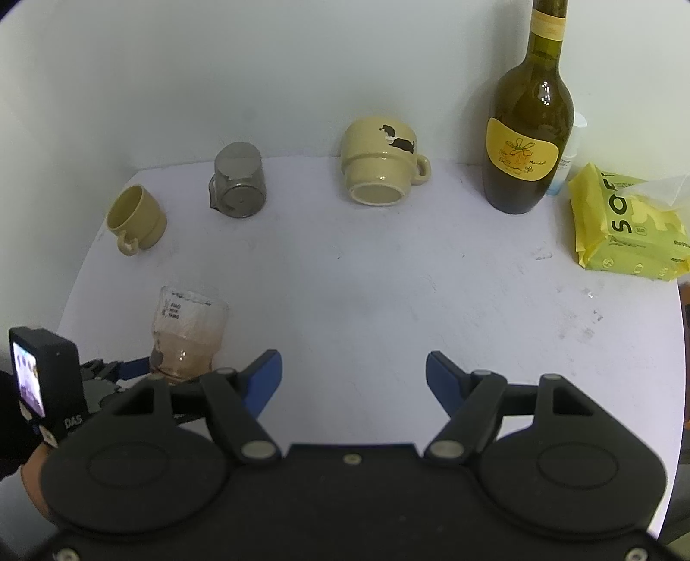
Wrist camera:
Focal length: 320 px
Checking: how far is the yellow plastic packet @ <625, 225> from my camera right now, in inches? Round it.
Roughly 9 in.
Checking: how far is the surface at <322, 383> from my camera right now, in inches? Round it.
Roughly 12 in.
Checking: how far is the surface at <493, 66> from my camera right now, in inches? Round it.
Roughly 10 in.
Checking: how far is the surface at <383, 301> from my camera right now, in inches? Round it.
Roughly 13 in.
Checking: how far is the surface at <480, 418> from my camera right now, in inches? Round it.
Roughly 3 in.
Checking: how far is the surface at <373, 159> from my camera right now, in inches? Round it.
Roughly 12 in.
